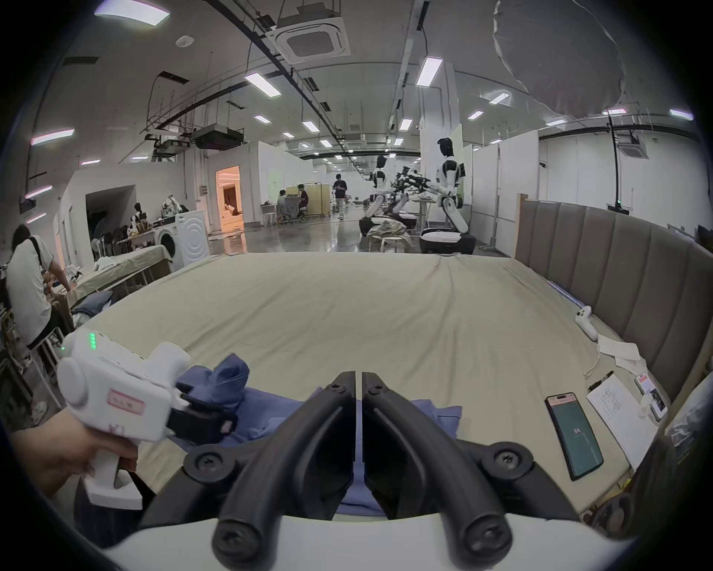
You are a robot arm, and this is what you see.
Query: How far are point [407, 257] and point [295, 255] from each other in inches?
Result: ~23 in
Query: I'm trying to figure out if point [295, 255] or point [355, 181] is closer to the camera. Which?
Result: Point [295, 255]
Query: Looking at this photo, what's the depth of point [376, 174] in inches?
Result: ~140 in
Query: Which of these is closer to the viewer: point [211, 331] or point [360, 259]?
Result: Point [211, 331]
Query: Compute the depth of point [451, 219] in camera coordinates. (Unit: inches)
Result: ~97 in
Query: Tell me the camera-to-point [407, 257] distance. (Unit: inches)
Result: ~40 in
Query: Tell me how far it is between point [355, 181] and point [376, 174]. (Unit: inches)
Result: ~165 in
